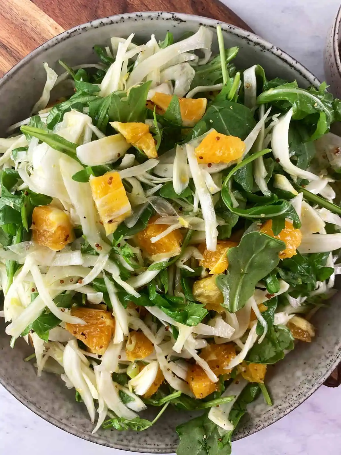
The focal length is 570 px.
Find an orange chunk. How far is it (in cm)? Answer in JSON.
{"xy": [110, 200], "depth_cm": 36.0}
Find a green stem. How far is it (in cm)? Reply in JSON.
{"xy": [222, 55], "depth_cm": 39.0}
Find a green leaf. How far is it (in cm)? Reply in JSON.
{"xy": [247, 268], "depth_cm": 38.2}
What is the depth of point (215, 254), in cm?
38.6
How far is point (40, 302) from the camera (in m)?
0.390
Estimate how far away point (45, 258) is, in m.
0.388
